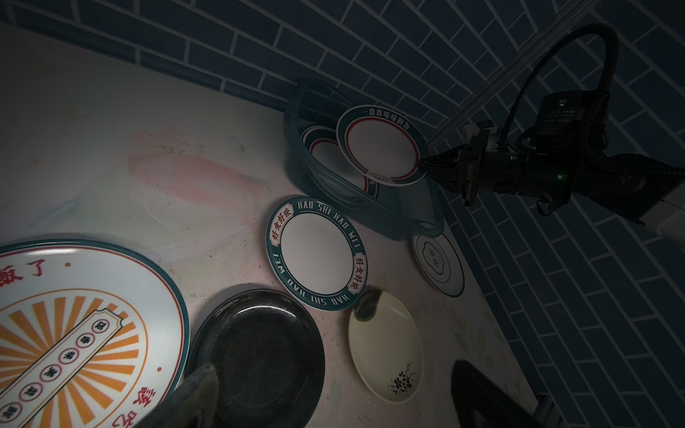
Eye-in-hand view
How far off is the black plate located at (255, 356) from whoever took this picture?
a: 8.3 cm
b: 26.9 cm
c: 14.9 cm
b
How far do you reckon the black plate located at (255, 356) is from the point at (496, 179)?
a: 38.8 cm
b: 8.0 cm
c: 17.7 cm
a
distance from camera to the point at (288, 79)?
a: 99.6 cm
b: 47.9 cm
b
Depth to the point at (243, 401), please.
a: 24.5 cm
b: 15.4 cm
a
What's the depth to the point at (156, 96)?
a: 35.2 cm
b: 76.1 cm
a
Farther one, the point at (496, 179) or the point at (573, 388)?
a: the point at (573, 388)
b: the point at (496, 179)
a
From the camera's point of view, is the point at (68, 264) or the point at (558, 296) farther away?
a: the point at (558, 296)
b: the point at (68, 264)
a
